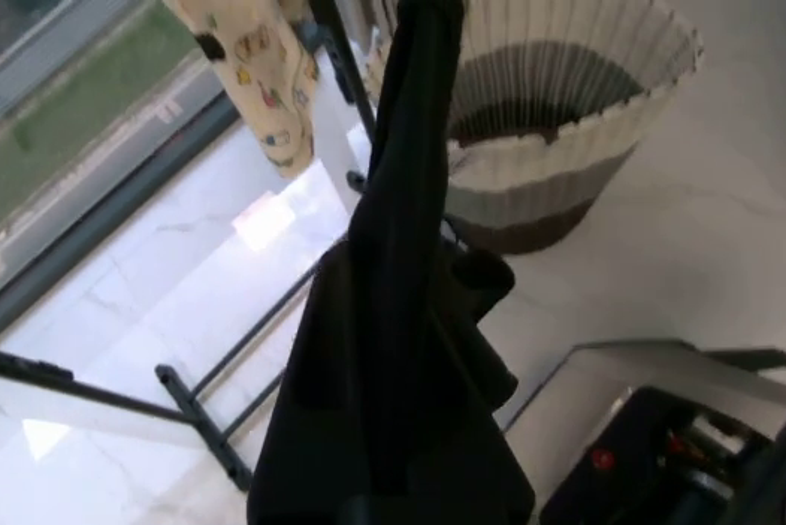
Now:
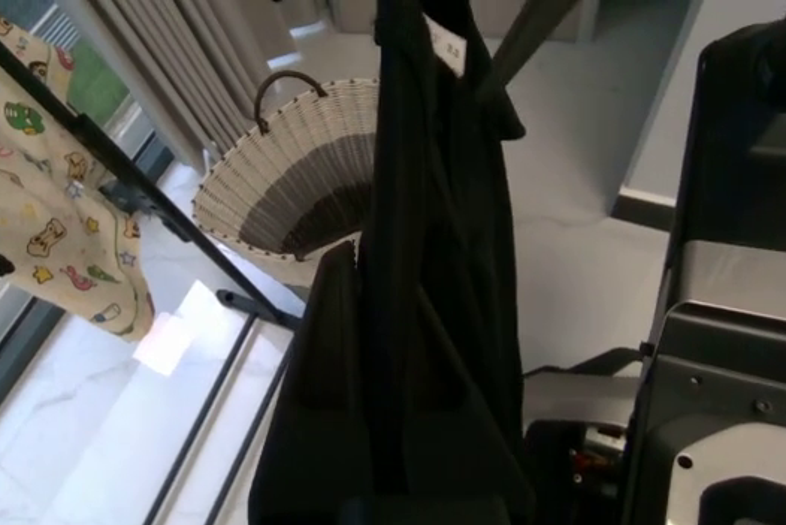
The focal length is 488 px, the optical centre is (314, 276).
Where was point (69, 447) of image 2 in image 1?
[178, 271]
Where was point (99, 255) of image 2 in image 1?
[280, 83]
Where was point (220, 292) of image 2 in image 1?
[350, 173]
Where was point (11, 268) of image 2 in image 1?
[222, 55]
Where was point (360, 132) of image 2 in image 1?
[562, 41]
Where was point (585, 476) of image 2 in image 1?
[670, 461]
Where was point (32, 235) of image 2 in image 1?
[244, 33]
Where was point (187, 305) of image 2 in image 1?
[315, 178]
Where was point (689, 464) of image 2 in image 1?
out of view
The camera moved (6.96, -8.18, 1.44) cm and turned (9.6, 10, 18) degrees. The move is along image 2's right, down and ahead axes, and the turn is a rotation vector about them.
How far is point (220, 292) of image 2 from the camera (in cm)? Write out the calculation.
Same point in image 1: (350, 173)
Lens distortion: small
With the camera's turn undone = (350, 173) rotated by (-9.6, -10, -18) degrees = (245, 262)
Shift in y = 262 - 292 = -30 px
Pixels from centre = 262 - 276 = -14 px
Depth = (focal length × move down - pixels from centre × move ahead) / shift = (488 × (-8.18) - (-14) × 1.44) / (-30) = (-3991.84 - (-20.16)) / (-30) = -3971.68 / (-30) = 132.4 cm
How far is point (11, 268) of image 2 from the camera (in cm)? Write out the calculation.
Same point in image 1: (222, 55)
Lens distortion: small
With the camera's turn undone = (222, 55) rotated by (-9.6, -10, -18) degrees = (86, 188)
Shift in y = 188 - 268 = -80 px
Pixels from centre = 188 - 276 = -88 px
Depth = (focal length × move down - pixels from centre × move ahead) / shift = (488 × (-8.18) - (-88) × 1.44) / (-80) = (-3991.84 - (-126.72)) / (-80) = -3865.12 / (-80) = 48.3 cm
